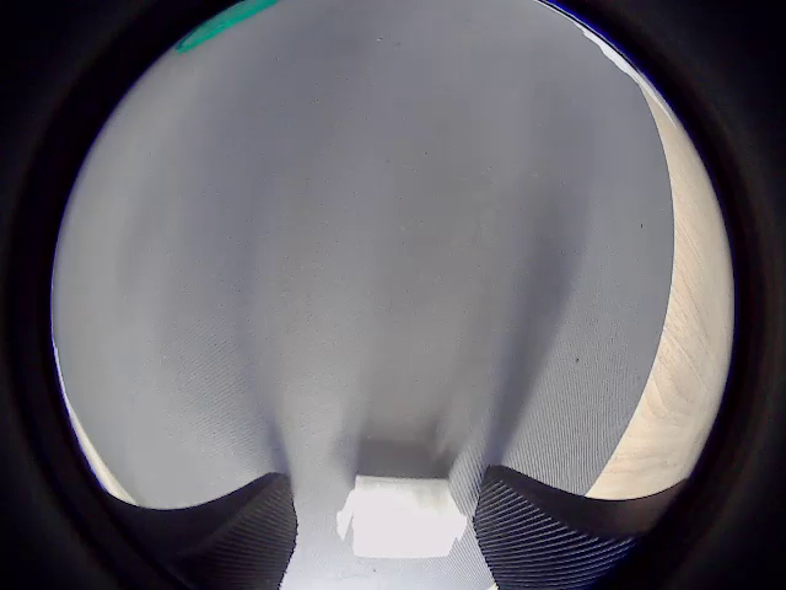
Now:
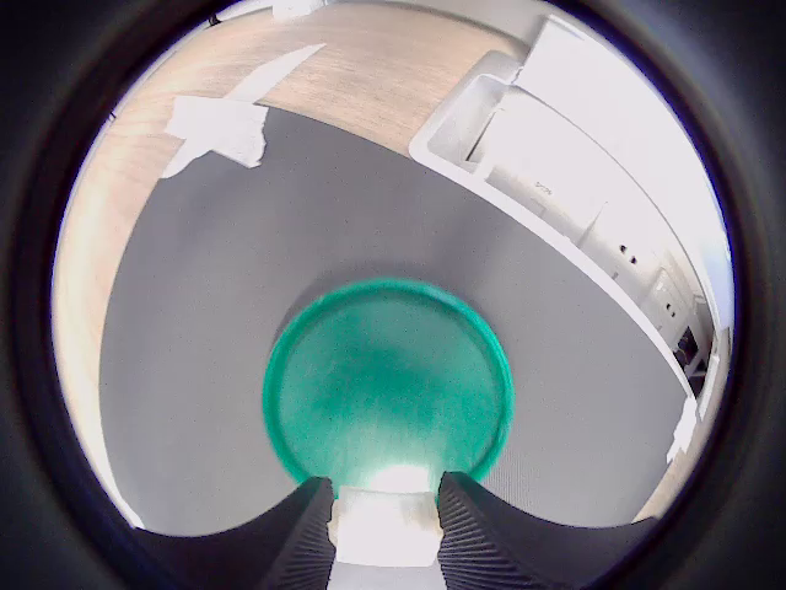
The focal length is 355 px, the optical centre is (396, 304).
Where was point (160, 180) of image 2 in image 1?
out of view
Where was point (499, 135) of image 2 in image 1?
out of view
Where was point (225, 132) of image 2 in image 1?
out of view
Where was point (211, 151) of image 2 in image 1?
out of view
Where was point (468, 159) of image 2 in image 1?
out of view
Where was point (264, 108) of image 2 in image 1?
out of view
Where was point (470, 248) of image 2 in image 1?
out of view
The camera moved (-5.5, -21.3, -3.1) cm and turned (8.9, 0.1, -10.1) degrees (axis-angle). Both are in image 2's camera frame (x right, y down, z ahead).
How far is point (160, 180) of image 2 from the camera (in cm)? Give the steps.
Match in image 1: out of view, so can't triangulate
Estimated depth ≈ 12.3 cm
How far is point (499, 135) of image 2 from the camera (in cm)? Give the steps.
Match in image 1: out of view, so can't triangulate
Estimated depth ≈ 13.0 cm
